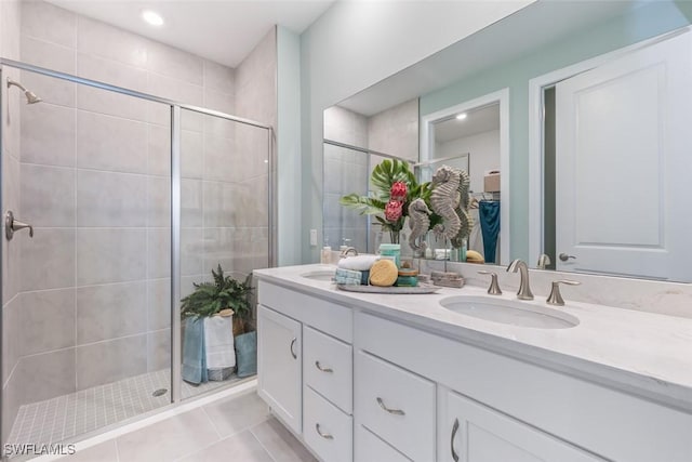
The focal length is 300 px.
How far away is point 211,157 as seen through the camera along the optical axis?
2.07 meters

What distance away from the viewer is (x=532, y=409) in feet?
2.03

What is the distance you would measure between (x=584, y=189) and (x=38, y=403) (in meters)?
2.87

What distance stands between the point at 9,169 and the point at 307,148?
153 cm

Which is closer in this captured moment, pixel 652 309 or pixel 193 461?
pixel 652 309

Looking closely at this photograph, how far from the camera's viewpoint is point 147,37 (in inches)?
84.8

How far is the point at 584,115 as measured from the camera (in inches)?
38.7

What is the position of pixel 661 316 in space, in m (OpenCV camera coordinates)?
(0.84, 0.23, 0.81)

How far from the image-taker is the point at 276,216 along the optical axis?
2.12 m

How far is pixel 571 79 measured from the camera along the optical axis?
3.30ft

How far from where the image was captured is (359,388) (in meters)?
1.02

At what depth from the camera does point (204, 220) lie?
204 centimetres

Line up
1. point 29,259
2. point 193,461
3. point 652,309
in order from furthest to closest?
point 29,259 → point 193,461 → point 652,309

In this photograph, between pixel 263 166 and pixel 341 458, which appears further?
pixel 263 166

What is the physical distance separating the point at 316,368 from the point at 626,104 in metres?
1.37

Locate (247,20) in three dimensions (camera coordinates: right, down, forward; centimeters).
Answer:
(-66, -141, 202)

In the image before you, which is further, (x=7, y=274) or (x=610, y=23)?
(x=7, y=274)

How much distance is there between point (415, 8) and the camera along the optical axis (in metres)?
1.43

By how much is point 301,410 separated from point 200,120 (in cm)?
180

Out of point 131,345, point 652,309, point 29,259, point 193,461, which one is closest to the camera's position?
point 652,309

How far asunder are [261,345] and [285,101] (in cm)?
163

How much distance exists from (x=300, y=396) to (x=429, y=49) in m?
1.65

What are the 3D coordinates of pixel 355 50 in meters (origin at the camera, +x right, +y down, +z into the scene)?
(0.05, -1.06, 1.77)
